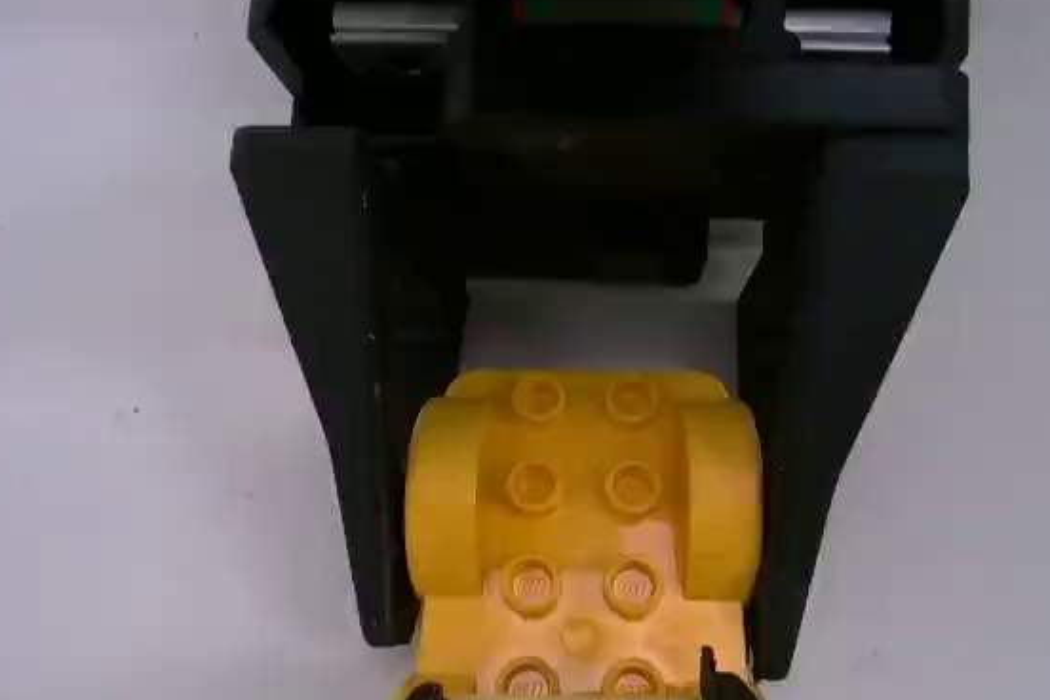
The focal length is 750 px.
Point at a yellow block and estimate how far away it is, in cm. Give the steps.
Position in the image: (584, 505)
Edge pixels: (406, 532), (759, 532)
Size in the image = 759 - 406 = 353 px
Actual size: about 5.5 cm
Distance = focal length * actual size / size in the image = 750 * 5.5 / 353 = 11.7 cm
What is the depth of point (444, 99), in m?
0.102
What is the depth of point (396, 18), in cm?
10.9
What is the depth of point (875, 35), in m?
0.103
